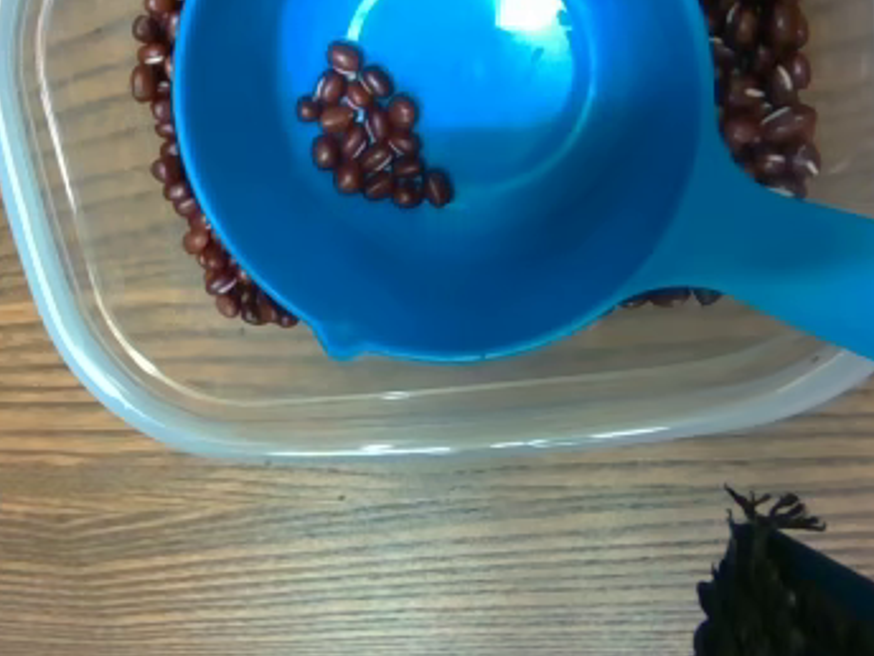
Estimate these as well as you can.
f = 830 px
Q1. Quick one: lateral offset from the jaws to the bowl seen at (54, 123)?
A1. Left 52 mm.

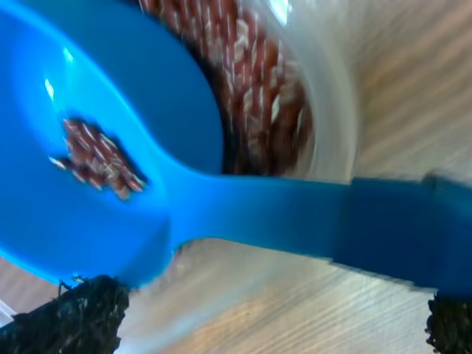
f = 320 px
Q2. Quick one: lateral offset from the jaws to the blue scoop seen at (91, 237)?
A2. Left 73 mm.

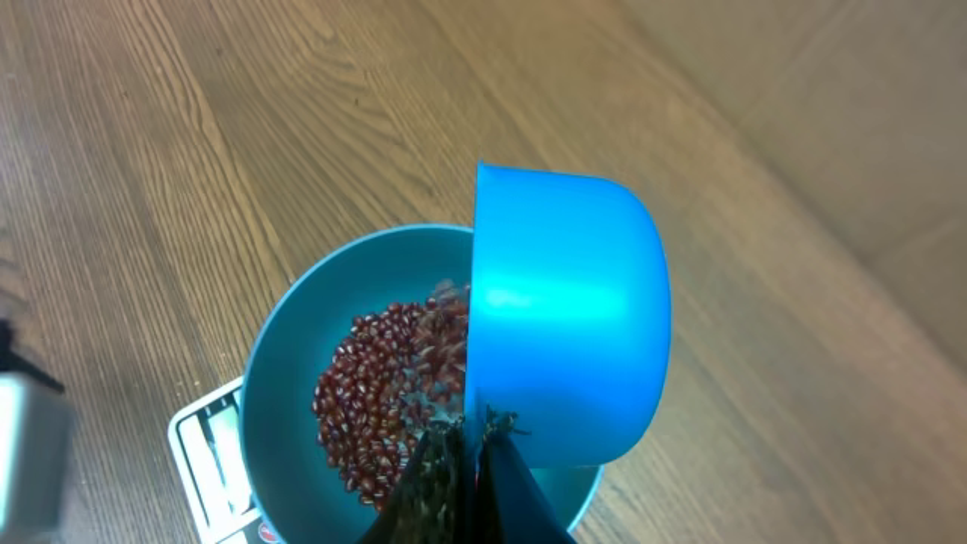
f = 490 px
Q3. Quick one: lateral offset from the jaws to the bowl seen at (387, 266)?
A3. Left 51 mm.

